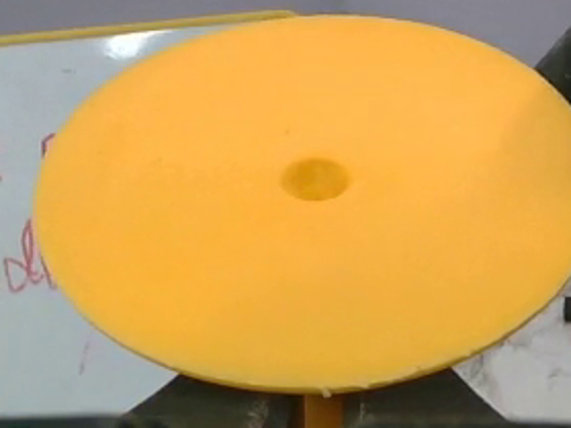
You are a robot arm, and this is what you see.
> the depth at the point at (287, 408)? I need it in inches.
roughly 3.3 inches
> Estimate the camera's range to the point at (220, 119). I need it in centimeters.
roughly 11.7 centimeters
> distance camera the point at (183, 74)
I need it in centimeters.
roughly 12.5 centimeters
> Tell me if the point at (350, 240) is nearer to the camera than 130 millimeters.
yes
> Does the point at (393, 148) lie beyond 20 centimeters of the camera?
no
